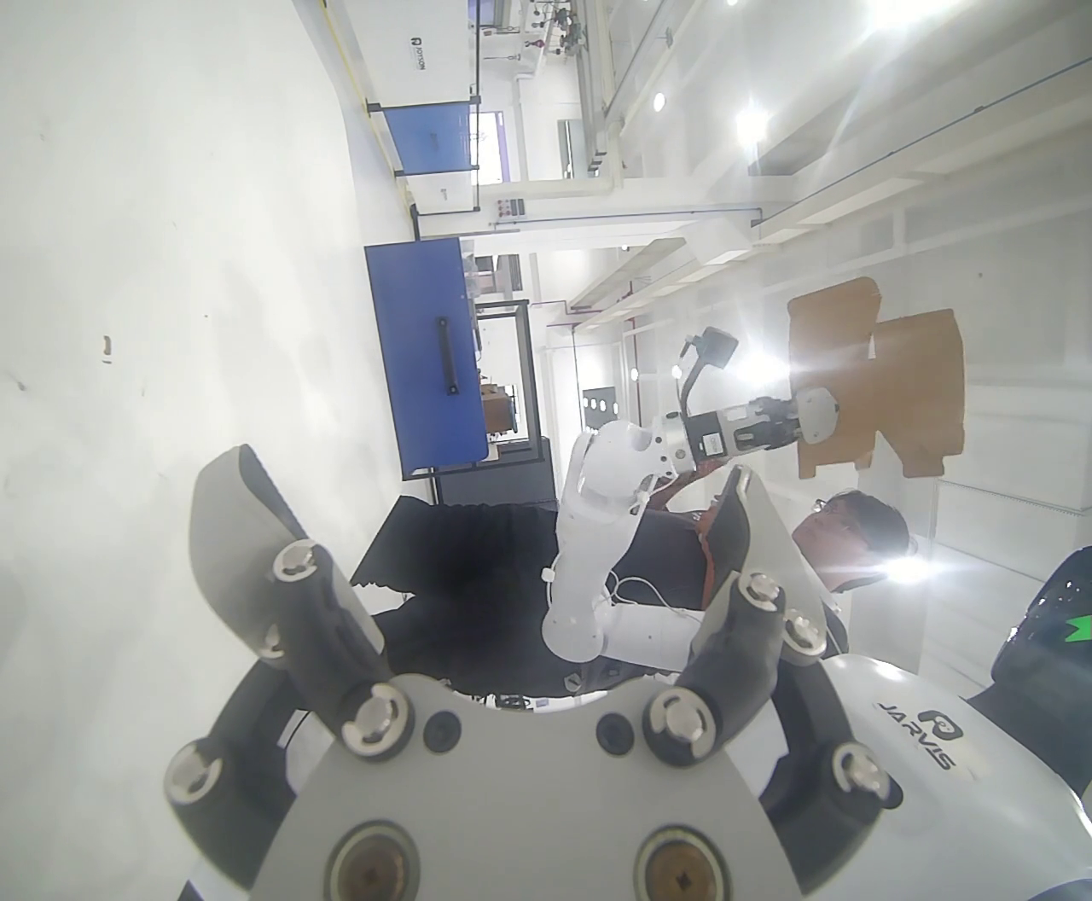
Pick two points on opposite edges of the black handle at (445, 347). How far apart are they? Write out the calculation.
True size: about 13.5 cm
Edges: (441, 316), (453, 394)
Apparent size = sqrt((453 - 441)^2 + (394 - 316)^2) = 79 px
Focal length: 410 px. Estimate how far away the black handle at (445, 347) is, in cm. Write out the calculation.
Distance from the camera = focal length * true size / apparent size = 410 * 13.5 / 79 = 70.1 cm
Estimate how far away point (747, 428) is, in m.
0.435
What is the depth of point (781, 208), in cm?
544.9
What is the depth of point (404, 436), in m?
0.708
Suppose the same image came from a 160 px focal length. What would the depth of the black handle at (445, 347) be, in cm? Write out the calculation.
Distance from the camera = focal length * true size / apparent size = 160 * 13.5 / 79 = 27.3 cm
